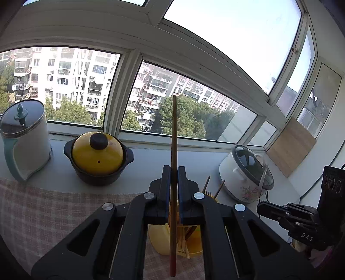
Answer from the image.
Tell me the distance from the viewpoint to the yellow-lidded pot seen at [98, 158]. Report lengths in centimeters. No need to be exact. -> 28
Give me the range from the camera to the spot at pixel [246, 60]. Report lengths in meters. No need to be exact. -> 0.50
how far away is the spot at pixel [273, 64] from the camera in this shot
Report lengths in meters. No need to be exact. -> 0.57
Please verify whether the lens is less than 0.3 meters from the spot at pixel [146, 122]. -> no
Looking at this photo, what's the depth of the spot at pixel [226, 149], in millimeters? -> 853
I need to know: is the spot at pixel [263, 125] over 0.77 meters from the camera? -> yes
